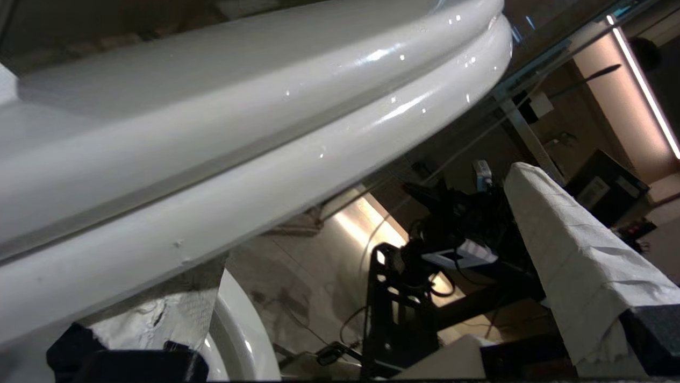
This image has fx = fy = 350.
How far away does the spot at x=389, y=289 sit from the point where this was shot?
About 0.69 m
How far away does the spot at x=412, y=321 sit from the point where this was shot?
About 0.67 m
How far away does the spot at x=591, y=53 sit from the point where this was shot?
About 1.33 m
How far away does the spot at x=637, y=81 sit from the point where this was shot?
About 1.38 m
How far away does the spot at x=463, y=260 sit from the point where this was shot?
About 0.62 m
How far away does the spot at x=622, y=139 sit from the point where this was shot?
About 1.52 m
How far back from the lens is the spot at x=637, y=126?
About 1.48 m
